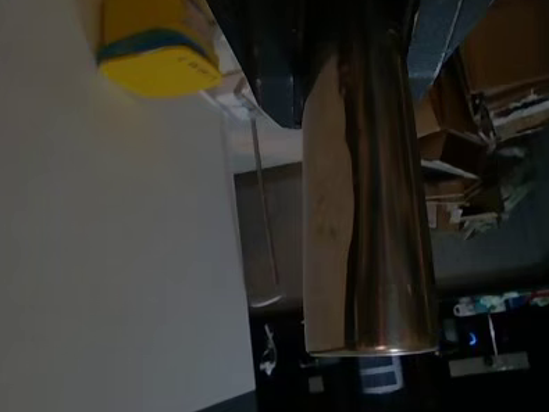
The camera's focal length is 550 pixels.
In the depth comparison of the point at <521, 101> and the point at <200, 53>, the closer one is the point at <200, 53>.
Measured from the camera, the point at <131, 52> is 96 centimeters away.
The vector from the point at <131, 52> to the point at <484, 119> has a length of 88 centimeters.
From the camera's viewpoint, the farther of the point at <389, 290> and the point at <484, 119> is the point at <484, 119>.
